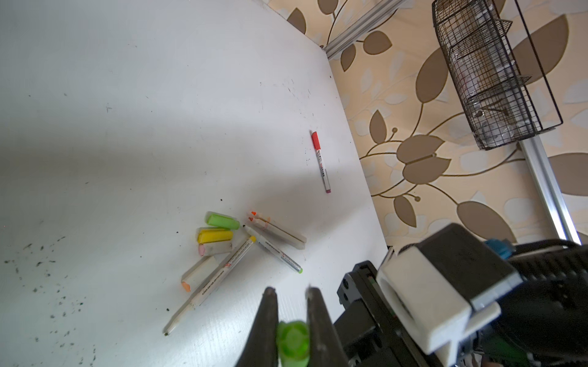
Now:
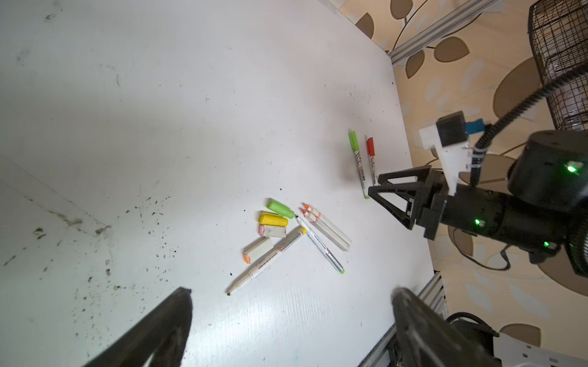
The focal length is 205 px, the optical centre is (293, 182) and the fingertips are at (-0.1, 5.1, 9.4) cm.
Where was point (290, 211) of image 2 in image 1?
[235, 222]
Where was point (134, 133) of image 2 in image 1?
out of view
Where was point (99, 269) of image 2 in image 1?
out of view
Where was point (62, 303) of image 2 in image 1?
out of view
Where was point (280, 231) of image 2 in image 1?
[224, 246]
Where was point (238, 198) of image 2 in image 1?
[167, 220]
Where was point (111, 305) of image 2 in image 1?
out of view
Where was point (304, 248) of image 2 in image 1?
[255, 257]
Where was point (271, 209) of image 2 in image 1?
[212, 224]
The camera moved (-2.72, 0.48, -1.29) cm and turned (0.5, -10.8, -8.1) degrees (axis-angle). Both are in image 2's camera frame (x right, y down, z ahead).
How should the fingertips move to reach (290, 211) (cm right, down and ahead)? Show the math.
Match in image 1: (235, 222)
Lens distortion: small
Without the rotation = (235, 222) rotated by (-0.5, 10.8, 8.1) degrees = (270, 217)
Parallax in x = 270 − 290 = -20 px
Pixels from centre = 270 − 293 = -23 px
Depth = (focal length × move right − pixels from centre × move ahead) / parallax = (205 × (-2.72) − (-23) × (-1.29)) / (-20) = (-557.6 − 29.67) / (-20) = -587.27 / (-20) = 29.4 cm
Right of the camera ≈ -0.4 cm
Down from the camera ≈ 3.9 cm
Offset = (right, down, depth) − fingertips = (-0.4, 3.9, 29.4) − (-0.1, 5.1, 9.4) = (-0.3, -1.2, 20.0) cm
Between the fingers? no
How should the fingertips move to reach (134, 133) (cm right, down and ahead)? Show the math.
Match in image 1: out of view, so can't triangulate
Depth by eye ≈ 19.2 cm
Right of the camera ≈ -14.9 cm
Down from the camera ≈ -4.4 cm
Offset = (right, down, depth) − fingertips = (-14.9, -4.4, 19.2) − (-0.1, 5.1, 9.4) = (-14.8, -9.5, 9.8) cm
Between the fingers? no
